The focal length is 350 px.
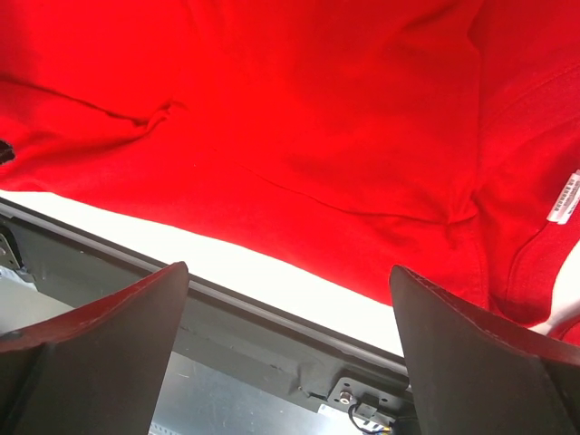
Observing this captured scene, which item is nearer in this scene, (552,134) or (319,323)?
(552,134)

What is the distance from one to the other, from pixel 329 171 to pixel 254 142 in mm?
52

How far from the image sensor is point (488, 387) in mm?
78

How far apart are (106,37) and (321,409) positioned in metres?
0.43

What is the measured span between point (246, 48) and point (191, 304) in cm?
27.0

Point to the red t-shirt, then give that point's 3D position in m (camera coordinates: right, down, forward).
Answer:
[317, 118], at (0.015, -0.060, 0.204)

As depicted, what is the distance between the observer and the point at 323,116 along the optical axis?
20.2 cm

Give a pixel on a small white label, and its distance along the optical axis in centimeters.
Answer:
(564, 197), 18.7 centimeters

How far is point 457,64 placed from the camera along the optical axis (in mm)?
166

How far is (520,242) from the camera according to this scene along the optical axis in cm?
21.3

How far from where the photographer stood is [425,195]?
20.9 cm

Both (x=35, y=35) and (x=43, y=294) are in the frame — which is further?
(x=43, y=294)

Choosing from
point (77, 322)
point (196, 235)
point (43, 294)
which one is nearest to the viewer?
point (77, 322)

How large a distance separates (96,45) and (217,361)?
1.163 ft

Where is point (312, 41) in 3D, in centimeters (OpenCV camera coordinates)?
(1.1, -9.3, 18.0)

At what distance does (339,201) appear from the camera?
0.752 ft

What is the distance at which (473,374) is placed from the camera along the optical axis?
85mm

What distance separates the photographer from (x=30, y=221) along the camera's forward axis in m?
0.40

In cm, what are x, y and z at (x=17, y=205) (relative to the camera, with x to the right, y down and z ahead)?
(-29.7, -1.9, 38.0)
